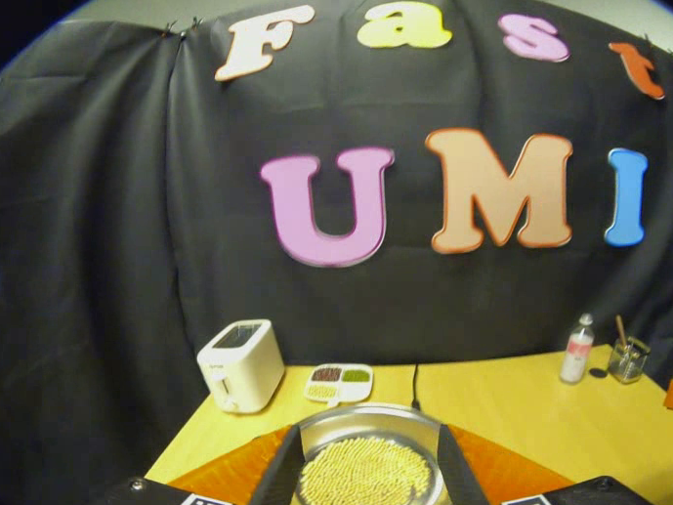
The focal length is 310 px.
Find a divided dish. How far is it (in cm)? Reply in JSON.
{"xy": [338, 383], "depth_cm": 71.2}
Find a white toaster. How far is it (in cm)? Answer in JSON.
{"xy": [240, 364], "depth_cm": 56.0}
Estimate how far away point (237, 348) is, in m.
0.603
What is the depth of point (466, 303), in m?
0.729
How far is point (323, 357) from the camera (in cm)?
80.6
